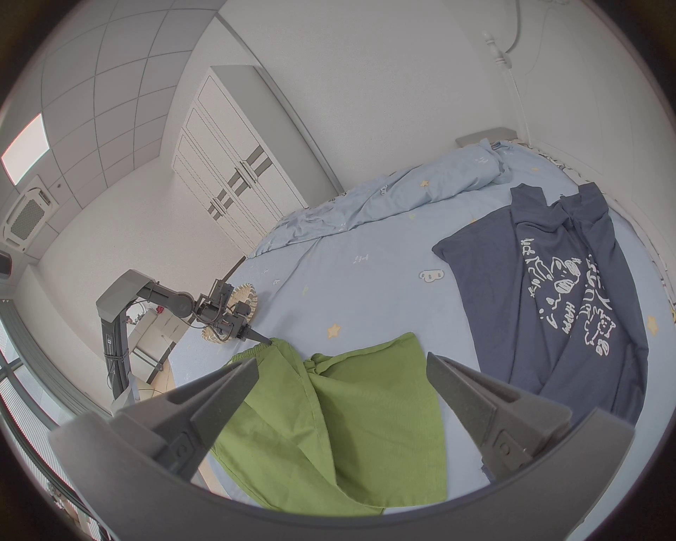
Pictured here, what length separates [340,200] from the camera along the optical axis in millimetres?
933

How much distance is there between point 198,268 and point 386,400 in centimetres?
329.2

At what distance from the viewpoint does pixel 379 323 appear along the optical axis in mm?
344

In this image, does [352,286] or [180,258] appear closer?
[352,286]

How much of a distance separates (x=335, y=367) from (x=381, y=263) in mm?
284

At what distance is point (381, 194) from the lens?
70.5 cm

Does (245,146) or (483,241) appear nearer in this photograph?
(483,241)

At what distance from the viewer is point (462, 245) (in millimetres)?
338

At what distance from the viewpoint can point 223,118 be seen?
3.496 ft

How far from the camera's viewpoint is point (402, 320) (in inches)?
12.56

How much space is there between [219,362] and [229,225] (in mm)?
2086

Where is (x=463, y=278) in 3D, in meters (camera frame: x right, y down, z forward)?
(0.235, 0.014, 0.296)

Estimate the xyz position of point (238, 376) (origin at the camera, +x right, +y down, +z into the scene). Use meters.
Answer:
(-0.045, 0.048, 0.069)

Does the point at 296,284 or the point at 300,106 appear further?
the point at 300,106

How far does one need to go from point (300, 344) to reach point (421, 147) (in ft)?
5.255

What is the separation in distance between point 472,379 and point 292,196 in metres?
1.621

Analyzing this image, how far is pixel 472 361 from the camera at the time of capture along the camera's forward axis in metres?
0.200

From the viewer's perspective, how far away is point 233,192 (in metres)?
1.661

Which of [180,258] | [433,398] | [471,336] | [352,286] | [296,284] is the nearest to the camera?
[433,398]

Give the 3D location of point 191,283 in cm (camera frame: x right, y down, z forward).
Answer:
(-234.9, 19.7, 245.4)

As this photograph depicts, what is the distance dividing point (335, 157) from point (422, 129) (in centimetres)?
81.6

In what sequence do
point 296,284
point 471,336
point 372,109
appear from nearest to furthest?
point 471,336 < point 296,284 < point 372,109

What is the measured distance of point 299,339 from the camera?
1.384 feet
